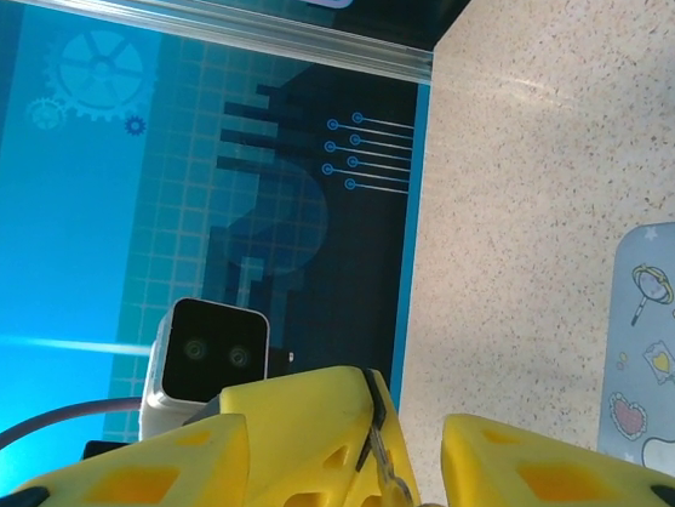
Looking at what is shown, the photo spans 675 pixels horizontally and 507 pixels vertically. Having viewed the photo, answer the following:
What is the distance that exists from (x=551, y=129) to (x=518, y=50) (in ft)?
0.400

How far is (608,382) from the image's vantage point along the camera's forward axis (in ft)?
0.666

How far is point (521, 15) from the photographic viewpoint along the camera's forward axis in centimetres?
47.3

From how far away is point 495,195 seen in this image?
1.566ft

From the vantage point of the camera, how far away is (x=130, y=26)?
71.1 centimetres

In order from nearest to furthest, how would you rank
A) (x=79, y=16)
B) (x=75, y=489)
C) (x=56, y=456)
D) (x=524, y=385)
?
(x=75, y=489) < (x=524, y=385) < (x=56, y=456) < (x=79, y=16)

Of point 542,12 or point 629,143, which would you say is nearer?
point 629,143

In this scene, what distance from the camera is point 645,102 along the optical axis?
0.990 feet

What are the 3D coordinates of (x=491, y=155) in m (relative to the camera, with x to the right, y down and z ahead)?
(0.161, -0.102, 0.498)

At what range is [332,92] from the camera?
0.768 metres

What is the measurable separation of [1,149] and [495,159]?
2.160ft

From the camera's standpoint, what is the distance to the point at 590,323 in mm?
322

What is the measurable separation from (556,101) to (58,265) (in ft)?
2.136

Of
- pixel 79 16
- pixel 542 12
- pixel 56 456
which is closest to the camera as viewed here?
pixel 542 12

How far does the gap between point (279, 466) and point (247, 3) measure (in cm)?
74.0

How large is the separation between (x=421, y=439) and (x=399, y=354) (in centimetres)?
17.3

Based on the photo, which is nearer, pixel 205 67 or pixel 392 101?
pixel 205 67

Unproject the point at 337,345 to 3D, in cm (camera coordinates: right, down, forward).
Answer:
(0.0, 14.2, 73.6)

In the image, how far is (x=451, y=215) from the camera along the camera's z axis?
0.575 m

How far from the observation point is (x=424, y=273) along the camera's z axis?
2.081ft

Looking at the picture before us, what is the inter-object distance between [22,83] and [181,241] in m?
0.316

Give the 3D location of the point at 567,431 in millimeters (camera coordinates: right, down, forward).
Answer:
(162, 125, 328)

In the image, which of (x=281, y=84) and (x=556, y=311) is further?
(x=281, y=84)
